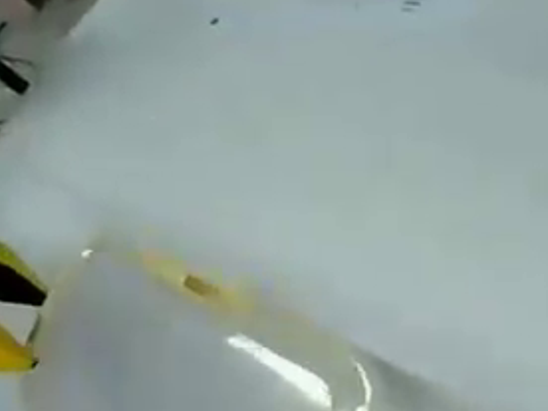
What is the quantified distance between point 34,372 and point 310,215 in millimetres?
263

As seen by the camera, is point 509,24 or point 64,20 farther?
point 64,20

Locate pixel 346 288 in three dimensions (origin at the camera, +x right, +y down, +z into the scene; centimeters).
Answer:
(3.7, 4.1, 20.7)

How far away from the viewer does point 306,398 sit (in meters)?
0.19

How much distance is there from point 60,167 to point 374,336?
0.39m

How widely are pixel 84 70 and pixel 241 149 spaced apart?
0.40 meters

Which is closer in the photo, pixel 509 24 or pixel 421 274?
pixel 421 274

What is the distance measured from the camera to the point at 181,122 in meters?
0.35

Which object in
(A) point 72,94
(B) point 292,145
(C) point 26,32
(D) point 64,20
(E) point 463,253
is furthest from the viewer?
(C) point 26,32

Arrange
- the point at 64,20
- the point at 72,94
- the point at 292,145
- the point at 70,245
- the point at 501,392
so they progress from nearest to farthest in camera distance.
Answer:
the point at 501,392 < the point at 292,145 < the point at 70,245 < the point at 72,94 < the point at 64,20

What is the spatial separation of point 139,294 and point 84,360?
0.225 ft

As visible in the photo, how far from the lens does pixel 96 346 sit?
27.0 centimetres

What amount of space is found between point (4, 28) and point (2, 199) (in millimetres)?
6194

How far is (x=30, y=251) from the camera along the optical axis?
38.3cm

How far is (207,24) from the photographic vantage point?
427 millimetres

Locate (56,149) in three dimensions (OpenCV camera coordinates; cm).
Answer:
(-25.9, -8.0, 46.2)

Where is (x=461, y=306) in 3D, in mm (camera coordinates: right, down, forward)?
(86, 43, 176)

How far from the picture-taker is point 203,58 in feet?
1.27

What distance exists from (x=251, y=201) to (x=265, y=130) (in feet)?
0.19

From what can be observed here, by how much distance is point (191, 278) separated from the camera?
0.26m

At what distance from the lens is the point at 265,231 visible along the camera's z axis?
0.25m

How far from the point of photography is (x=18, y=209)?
1.464 ft

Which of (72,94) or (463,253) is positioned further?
(72,94)
